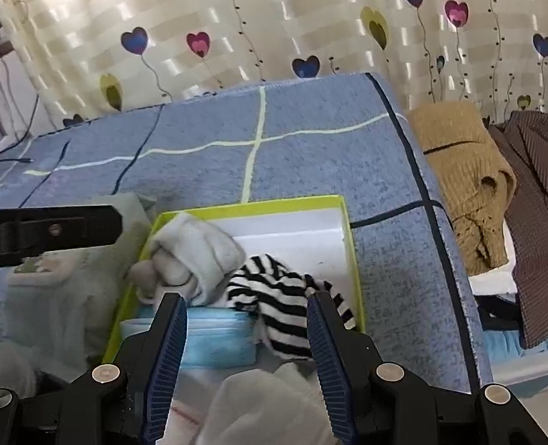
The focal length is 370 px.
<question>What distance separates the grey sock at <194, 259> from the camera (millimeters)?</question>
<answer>Approximately 236 millimeters.</answer>
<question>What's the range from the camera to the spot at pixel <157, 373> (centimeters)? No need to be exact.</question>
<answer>It's roughly 8 centimeters from the lens.</answer>
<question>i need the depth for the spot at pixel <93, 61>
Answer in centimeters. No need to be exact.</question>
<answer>About 56 centimeters.</answer>
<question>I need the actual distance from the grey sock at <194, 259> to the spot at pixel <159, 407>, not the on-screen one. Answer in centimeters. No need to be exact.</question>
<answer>Looks like 16 centimeters.</answer>
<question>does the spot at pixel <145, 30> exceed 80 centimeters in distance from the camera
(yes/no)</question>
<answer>No.</answer>
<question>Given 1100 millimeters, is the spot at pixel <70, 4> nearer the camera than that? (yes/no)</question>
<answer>Yes.</answer>
